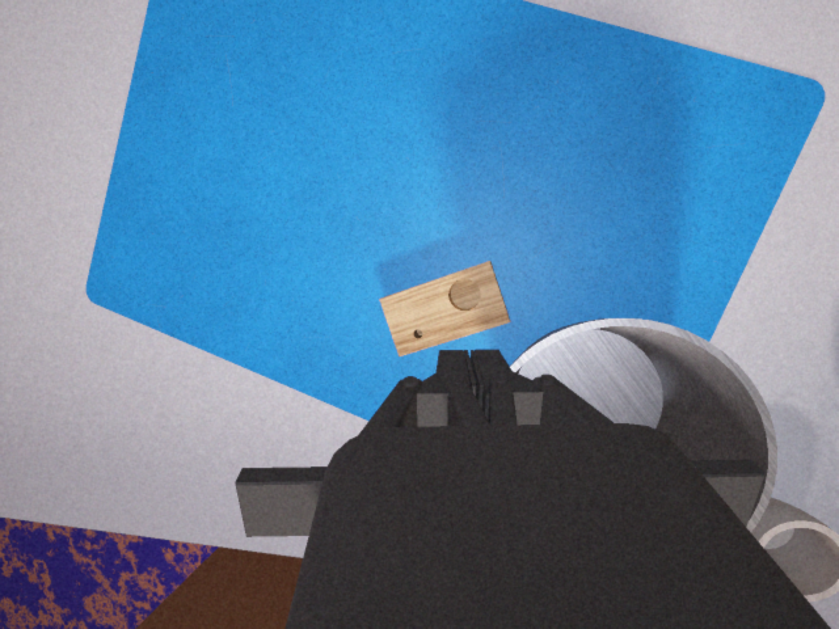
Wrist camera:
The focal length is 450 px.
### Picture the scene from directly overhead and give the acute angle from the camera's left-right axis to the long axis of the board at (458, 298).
19 degrees

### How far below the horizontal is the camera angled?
77 degrees

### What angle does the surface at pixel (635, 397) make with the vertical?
90 degrees

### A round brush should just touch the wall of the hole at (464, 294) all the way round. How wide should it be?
0.021 meters

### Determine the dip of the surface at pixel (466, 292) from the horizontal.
0 degrees

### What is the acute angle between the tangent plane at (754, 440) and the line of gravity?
7 degrees

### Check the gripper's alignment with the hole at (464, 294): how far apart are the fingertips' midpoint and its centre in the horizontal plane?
0.024 meters

